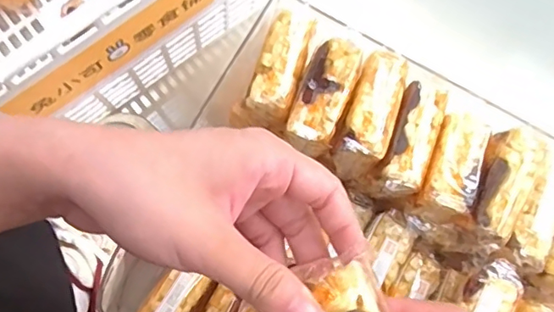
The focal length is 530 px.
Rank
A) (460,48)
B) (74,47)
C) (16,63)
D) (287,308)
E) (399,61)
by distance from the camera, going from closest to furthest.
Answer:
(287,308)
(16,63)
(74,47)
(399,61)
(460,48)

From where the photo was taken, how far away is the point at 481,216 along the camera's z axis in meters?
0.35

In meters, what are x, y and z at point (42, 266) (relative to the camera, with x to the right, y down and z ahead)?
(-0.153, 0.072, 0.341)

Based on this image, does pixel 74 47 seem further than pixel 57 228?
No

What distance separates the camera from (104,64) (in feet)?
1.30

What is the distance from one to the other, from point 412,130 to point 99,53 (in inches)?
9.06

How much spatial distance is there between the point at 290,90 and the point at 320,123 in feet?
0.12

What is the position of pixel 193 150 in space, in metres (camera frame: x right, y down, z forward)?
(-0.033, -0.002, 0.205)

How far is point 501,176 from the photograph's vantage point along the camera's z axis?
36.1cm

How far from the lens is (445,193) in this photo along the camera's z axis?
14.14 inches

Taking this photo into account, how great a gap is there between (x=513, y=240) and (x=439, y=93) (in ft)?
0.38

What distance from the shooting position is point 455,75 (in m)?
0.54

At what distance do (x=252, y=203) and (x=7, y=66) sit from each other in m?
0.17

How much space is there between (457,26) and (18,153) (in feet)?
1.62

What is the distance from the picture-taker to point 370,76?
0.38 m

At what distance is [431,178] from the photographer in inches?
14.38

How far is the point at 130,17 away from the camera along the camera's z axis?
35.9cm

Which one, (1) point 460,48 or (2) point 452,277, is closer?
(2) point 452,277

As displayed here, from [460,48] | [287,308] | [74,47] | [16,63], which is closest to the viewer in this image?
[287,308]

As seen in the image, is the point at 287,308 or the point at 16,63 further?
the point at 16,63

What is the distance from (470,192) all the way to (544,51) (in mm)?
278

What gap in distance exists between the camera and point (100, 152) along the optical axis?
0.633ft

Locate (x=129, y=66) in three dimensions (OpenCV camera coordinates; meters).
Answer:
(-0.119, -0.072, 0.426)
